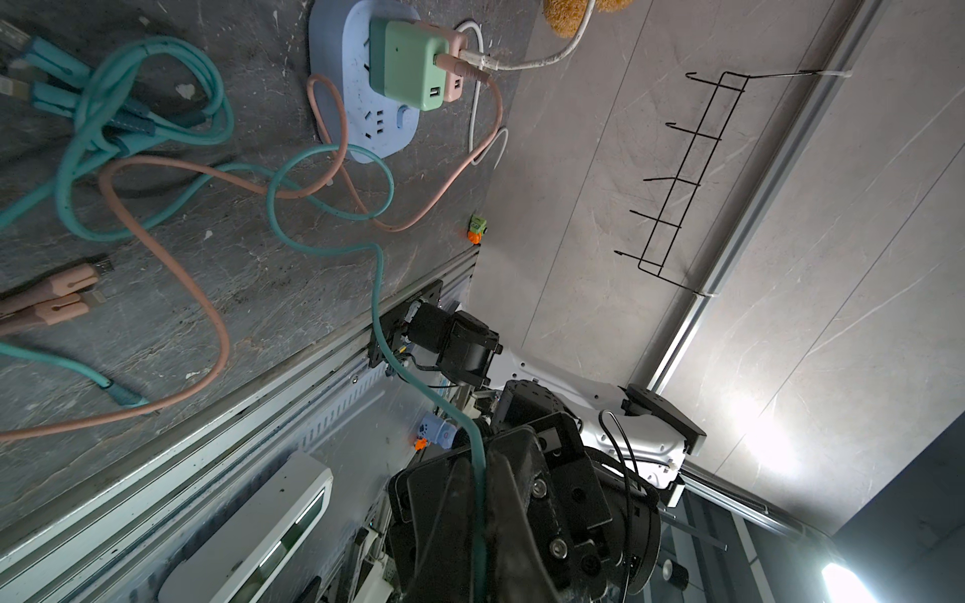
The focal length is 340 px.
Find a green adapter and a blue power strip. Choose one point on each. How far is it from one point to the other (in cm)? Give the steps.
Green adapter: pixel (407, 78), depth ≈ 21.7 cm
Blue power strip: pixel (383, 122), depth ≈ 26.1 cm
Offset across the image ≈ 2.9 cm
Depth offset = 26.1 − 21.7 = 4.4 cm
Straight-line distance = √(offset across the image² + depth offset²) = √(2.9² + 4.4²) = 5.3 cm
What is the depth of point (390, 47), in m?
0.212
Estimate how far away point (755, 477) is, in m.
0.731
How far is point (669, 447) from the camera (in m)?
0.370
